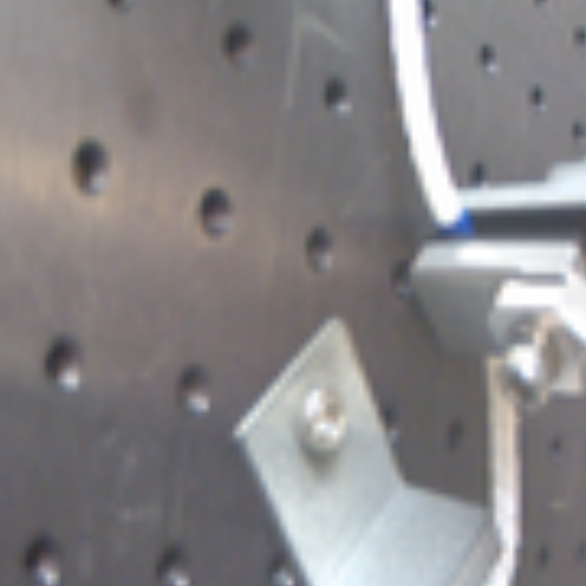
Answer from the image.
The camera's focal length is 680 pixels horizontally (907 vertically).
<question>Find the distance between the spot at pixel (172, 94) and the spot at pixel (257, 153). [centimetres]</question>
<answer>That's roughly 1.9 centimetres.</answer>
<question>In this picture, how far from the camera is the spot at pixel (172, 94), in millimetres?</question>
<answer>Depth: 117 millimetres.</answer>
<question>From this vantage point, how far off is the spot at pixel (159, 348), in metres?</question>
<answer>Looks like 0.116 metres.</answer>
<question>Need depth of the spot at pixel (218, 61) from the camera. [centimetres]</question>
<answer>It's roughly 12.3 centimetres from the lens.</answer>
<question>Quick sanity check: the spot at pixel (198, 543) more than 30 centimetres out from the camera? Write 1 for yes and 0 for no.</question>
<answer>0</answer>
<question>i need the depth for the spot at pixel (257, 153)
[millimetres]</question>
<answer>Maybe 128 millimetres.</answer>
